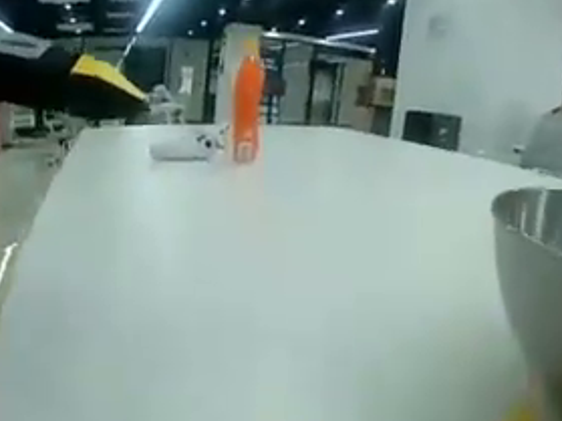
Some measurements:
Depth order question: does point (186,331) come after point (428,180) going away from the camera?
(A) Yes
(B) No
(B)
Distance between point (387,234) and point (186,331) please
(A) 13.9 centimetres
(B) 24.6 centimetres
(B)
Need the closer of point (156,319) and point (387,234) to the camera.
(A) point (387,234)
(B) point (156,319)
(B)
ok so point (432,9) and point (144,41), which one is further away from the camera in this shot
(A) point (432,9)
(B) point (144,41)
(B)
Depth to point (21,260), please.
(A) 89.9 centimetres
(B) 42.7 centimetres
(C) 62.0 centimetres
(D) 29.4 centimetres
(D)
